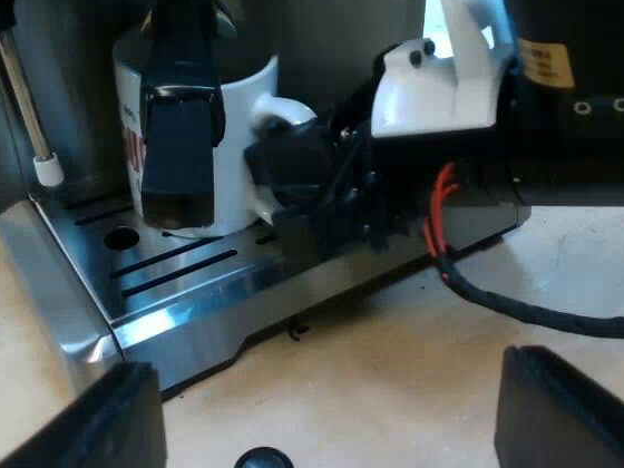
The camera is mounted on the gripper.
<question>What's the additional depth of the wooden table near 411,348 compared with the mug near 242,136?</question>
<answer>Approximately 6.1 cm.</answer>
<question>Is the spot at 164,138 further back in the scene than the spot at 427,452?</question>
<answer>no</answer>
<question>So how far away from us is the thin steam wand near 19,91 in this picture?</question>
<answer>Close to 32.6 cm.</answer>
